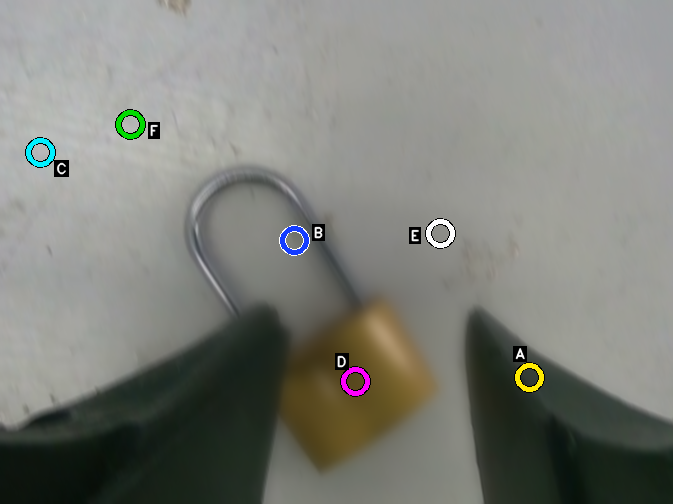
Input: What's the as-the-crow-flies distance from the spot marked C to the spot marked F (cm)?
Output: 3 centimeters
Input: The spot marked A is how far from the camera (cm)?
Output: 9 centimeters
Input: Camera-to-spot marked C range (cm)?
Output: 20 centimeters
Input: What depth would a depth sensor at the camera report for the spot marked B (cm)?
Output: 22 centimeters
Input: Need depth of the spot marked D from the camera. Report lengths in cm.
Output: 21 centimeters
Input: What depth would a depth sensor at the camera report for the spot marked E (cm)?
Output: 23 centimeters
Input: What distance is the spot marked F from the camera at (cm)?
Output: 20 centimeters
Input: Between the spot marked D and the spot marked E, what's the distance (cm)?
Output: 7 centimeters
